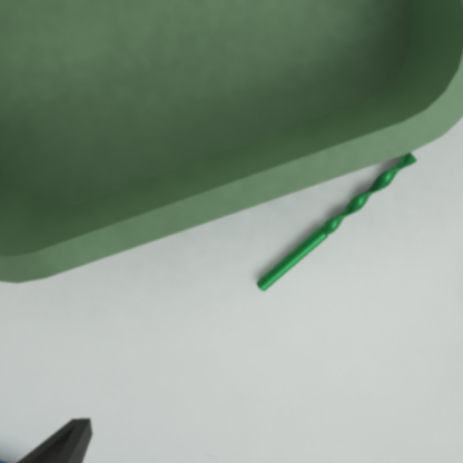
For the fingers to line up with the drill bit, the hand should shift 1.4 cm right.
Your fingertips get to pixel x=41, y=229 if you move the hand 6.5 cm left, 3.2 cm up and 3.9 cm forward.
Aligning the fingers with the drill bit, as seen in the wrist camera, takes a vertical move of 2.6 cm up.
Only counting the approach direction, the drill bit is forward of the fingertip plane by 6.1 cm.
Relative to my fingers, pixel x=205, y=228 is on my left.
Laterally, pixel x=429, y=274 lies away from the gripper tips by 4.7 cm right.
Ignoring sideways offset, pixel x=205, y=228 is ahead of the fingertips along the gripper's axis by 6.3 cm.
